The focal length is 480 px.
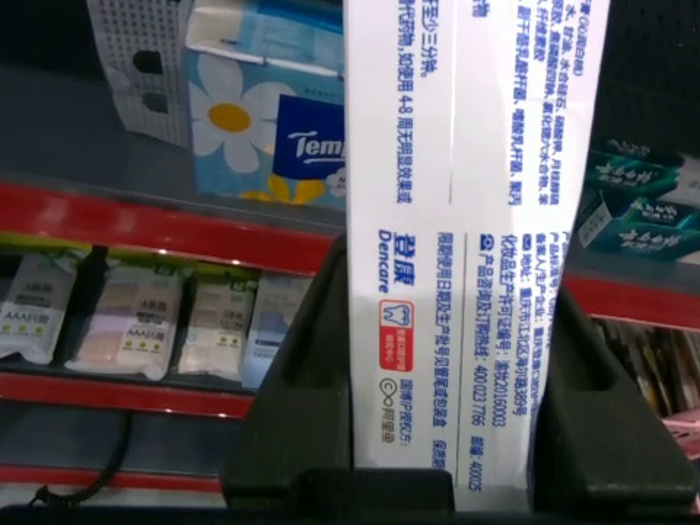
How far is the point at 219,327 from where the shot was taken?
0.784 m

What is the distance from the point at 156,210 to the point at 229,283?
436 millimetres

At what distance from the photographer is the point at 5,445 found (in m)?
1.036

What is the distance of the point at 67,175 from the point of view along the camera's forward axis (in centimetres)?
40.8

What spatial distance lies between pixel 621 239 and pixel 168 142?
1.462 ft

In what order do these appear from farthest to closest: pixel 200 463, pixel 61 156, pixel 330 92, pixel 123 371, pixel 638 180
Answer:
pixel 200 463
pixel 123 371
pixel 638 180
pixel 61 156
pixel 330 92

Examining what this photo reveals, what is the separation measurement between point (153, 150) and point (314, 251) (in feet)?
0.553

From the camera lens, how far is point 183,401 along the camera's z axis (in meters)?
0.754

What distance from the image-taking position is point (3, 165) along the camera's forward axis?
1.322ft

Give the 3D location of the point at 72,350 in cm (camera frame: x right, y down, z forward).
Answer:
(-40.1, 12.8, 73.3)

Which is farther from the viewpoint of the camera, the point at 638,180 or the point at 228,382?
the point at 228,382

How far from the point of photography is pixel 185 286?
0.836 metres

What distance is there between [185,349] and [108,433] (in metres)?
0.464

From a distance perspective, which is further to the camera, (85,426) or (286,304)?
(85,426)

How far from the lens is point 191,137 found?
378 mm

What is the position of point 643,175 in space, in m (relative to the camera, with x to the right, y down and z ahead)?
(0.339, -0.100, 0.534)

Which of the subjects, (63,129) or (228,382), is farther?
(228,382)

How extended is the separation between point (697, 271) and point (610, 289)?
0.117 meters

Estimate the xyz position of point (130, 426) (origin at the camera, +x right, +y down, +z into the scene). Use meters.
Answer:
(-0.471, 0.355, 1.079)

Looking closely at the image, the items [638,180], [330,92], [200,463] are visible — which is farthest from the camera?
[200,463]

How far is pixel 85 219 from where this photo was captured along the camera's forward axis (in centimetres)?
41.1

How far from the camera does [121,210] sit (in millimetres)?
405

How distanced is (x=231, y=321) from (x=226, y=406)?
0.428 ft
